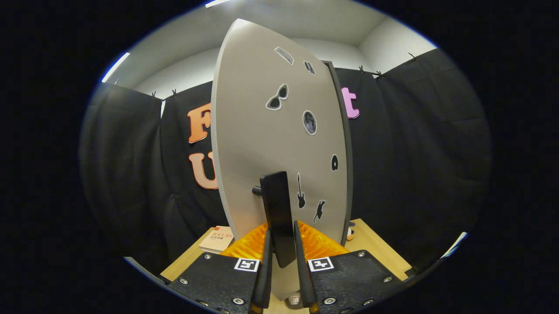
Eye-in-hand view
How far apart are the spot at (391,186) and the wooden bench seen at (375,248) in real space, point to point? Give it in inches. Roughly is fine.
28 in
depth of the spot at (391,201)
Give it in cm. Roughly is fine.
96 cm
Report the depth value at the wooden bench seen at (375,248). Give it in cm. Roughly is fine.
48 cm
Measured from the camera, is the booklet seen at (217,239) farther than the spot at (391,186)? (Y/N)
N
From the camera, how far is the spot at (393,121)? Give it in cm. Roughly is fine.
89 cm
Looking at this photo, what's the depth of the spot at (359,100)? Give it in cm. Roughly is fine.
93 cm
